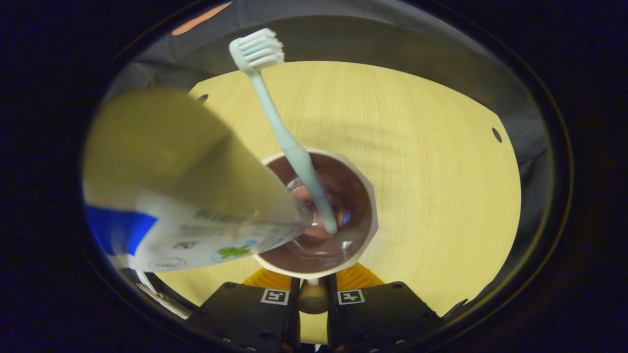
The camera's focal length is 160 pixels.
Of pixel [305, 90] and pixel [397, 132], the one sitting further away is pixel [305, 90].
The distance from pixel [397, 132] to pixel [393, 120] is 2.8 cm.
Pixel [408, 194] is at a depth of 19.3 cm.
Of pixel [222, 75] and pixel [393, 120], the one sitting further away is pixel [222, 75].
